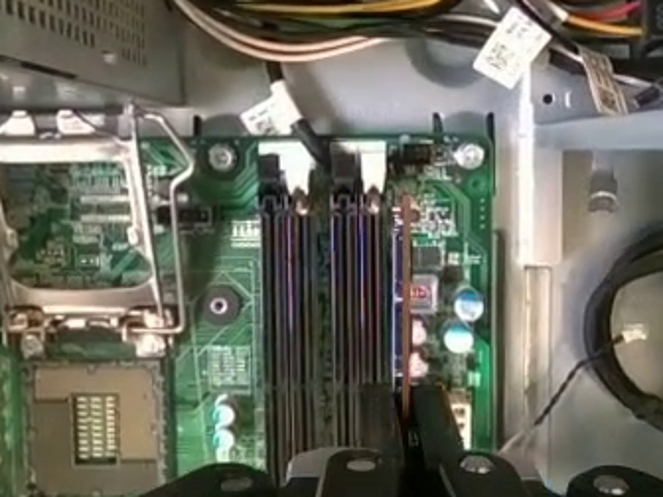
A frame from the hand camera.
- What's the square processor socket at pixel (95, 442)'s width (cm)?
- Roughly 3.9 centimeters
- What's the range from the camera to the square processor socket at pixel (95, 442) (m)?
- Roughly 0.230 meters
